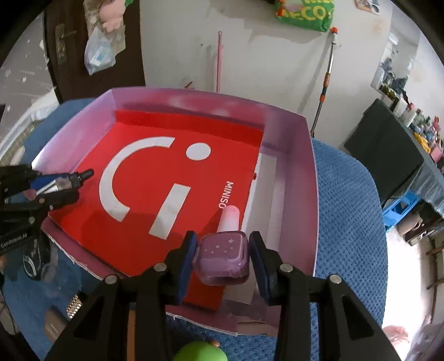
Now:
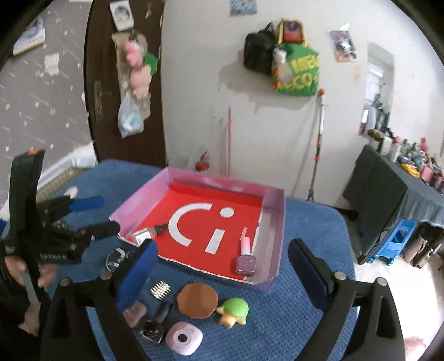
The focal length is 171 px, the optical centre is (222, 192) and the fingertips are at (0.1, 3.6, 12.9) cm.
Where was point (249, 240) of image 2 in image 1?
[236, 211]
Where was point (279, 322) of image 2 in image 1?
out of view
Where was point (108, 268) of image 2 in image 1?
[24, 266]
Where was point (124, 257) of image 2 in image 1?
[36, 248]
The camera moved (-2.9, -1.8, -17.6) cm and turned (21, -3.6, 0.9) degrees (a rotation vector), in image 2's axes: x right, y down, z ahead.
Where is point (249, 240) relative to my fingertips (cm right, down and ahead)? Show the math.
Same point in image 1: (236, 211)
Lens distortion: small
With the camera's turn undone = (236, 211) rotated by (-21, 3.6, -0.9) degrees = (250, 281)
Disparity in y = 281 - 240 = 41 px
Pixels from centre = 281 - 192 = 89 px
Depth = (focal length * move down - pixels from centre * move ahead) / disparity = (171 * (-1.8) - 89 * (-17.6)) / 41 = (-307.8 - (-1566.4)) / 41 = 1258.6 / 41 = 30.7 cm
Right of the camera ≈ 5.0 cm
Down from the camera ≈ 8.8 cm
From the fingertips = (right, down, depth) - fingertips = (5.0, 8.8, 30.7) - (0.1, 3.6, 12.9) = (4.9, 5.2, 17.8) cm
Between the fingers? no
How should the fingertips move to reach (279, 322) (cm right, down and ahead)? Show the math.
Same point in image 1: out of view, so can't triangulate
Estimated depth ≈ 19.6 cm
Right of the camera ≈ 8.8 cm
Down from the camera ≈ 20.0 cm
From the fingertips = (right, down, depth) - fingertips = (8.8, 20.0, 19.6) - (0.1, 3.6, 12.9) = (8.7, 16.4, 6.7) cm
Between the fingers? no
